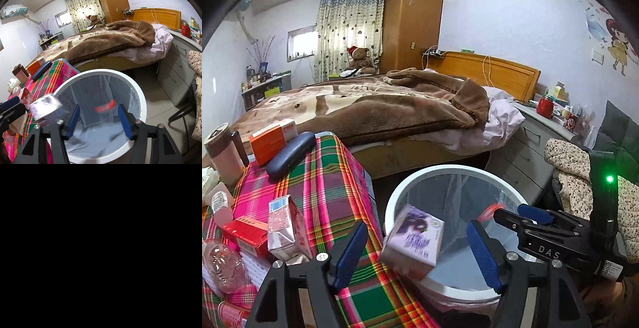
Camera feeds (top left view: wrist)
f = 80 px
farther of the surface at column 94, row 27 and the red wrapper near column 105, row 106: surface at column 94, row 27
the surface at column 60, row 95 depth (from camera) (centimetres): 22.6
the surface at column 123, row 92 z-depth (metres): 0.228
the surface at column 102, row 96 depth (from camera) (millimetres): 286
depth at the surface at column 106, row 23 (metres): 2.048
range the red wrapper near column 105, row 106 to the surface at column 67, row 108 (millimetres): 138
